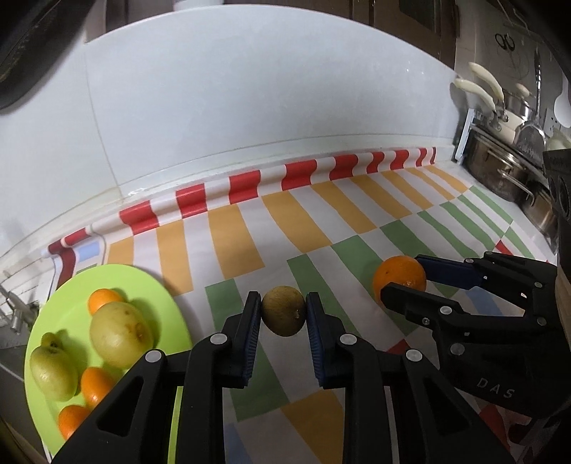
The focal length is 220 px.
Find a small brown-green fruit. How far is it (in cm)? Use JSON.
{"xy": [283, 315], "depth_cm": 10.8}
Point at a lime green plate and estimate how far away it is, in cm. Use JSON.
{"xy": [142, 285], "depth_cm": 15.9}
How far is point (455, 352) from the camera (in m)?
0.060
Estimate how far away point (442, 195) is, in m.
0.300
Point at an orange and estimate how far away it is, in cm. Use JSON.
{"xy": [398, 276], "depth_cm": 13.6}
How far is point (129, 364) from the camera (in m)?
0.106
